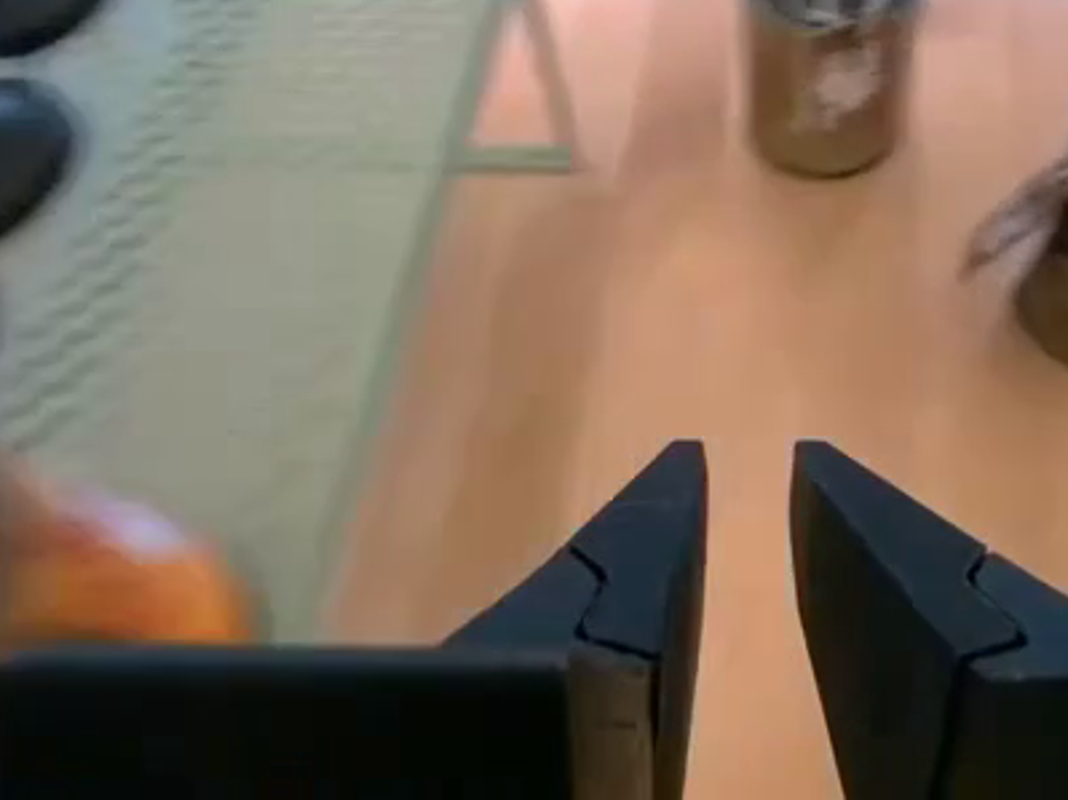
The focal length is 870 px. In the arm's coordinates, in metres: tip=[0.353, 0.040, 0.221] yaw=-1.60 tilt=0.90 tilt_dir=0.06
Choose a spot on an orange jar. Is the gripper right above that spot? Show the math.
Orange jar: pixel (62, 581)
Spot straight below the gripper: (763, 717)
Gap right in the picture: about -0.115 m
Gap up in the picture: about -0.002 m
Picture right, in the arm's axes = (cos(yaw), sin(yaw)) = (cos(-1.60), sin(-1.60)) = (-0.029, -1.000)
Picture up, in the arm's axes = (-sin(yaw), cos(yaw)) = (1.000, -0.029)
Move = gap right * picture right + gap up * picture up = -0.115 * (-0.029, -1.000) + (-0.002) * (1.000, -0.029) = (0.001, 0.115) m
New position = tip + move = (0.353, 0.040) + (0.001, 0.115) = (0.354, 0.155) m
Length of the move = sqrt(0.001^2 + 0.115^2) = 0.115 m
Lined up (within 0.02 m)? 0.115 >= 0.02, so no
